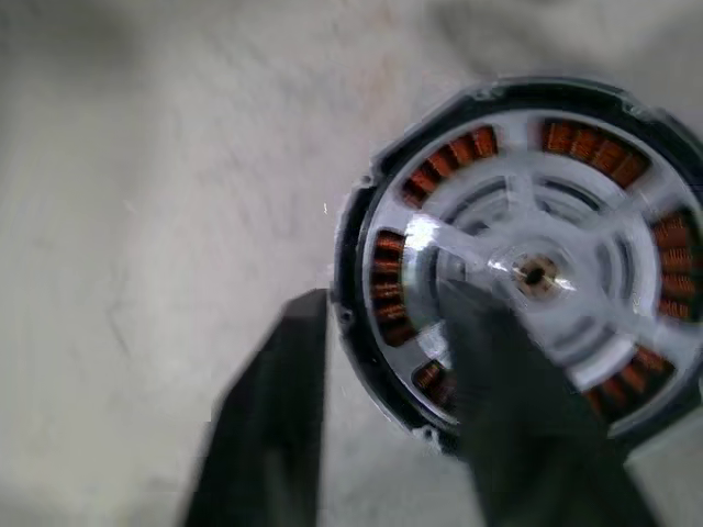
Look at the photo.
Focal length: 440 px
What depth would a depth sensor at the camera report for pixel (491,268)?
Answer: approx. 104 millimetres
What depth would a depth sensor at the camera report for the motor housing seen at (527,265)?
Answer: approx. 103 millimetres
What depth would a depth sensor at the camera report for pixel (512,331)?
Answer: approx. 73 millimetres
